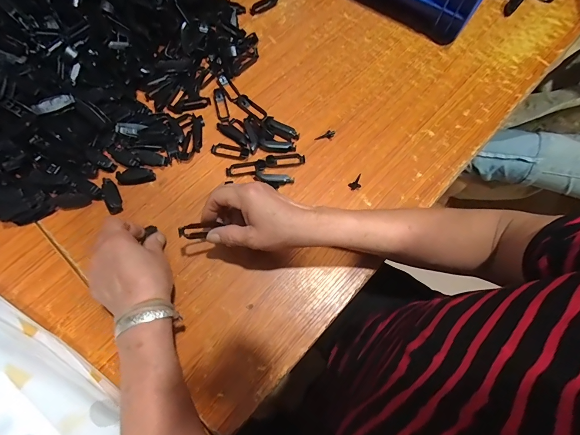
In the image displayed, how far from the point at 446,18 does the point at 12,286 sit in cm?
72.1

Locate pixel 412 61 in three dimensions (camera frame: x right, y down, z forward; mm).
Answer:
(206, -263, 524)

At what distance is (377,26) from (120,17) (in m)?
0.419

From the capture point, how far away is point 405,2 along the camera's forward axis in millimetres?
516

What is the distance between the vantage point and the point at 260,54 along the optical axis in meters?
0.520

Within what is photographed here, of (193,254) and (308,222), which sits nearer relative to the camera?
(308,222)

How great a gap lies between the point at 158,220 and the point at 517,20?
683 millimetres

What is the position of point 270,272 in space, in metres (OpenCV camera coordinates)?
(-0.026, 0.071, 0.404)

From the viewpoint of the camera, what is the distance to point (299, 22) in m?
0.544

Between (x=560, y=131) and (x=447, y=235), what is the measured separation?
0.560 m

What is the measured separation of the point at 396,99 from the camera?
0.500m

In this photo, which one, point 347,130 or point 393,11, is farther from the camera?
point 393,11

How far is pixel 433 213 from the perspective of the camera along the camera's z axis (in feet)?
1.151

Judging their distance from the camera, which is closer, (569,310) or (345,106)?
(569,310)

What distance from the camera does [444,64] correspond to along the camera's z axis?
20.58 inches

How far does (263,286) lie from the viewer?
397 millimetres

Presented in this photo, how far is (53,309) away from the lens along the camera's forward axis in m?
0.381

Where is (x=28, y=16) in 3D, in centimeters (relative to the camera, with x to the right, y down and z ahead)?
(-37.9, -29.0, 45.1)

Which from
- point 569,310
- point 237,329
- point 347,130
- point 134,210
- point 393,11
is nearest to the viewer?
point 569,310

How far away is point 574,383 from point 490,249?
0.171 metres

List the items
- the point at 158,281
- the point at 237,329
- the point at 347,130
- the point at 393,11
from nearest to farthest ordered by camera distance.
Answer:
the point at 158,281 < the point at 237,329 < the point at 347,130 < the point at 393,11

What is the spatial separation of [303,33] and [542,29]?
42.3 cm

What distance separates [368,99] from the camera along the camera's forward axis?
49.8cm
